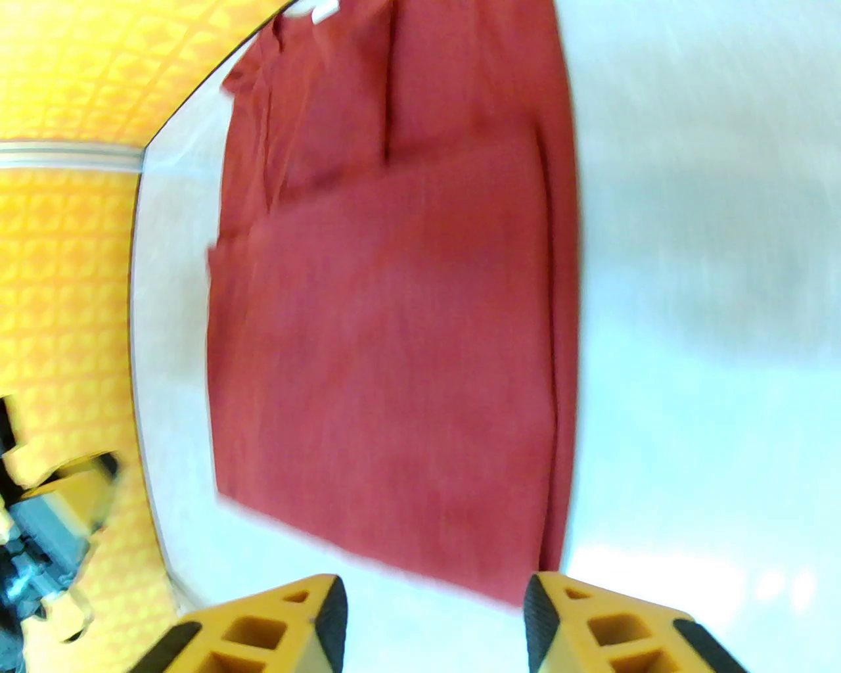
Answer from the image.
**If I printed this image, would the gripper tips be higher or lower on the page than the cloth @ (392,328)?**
lower

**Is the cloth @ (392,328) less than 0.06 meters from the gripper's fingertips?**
no

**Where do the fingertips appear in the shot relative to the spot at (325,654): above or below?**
above

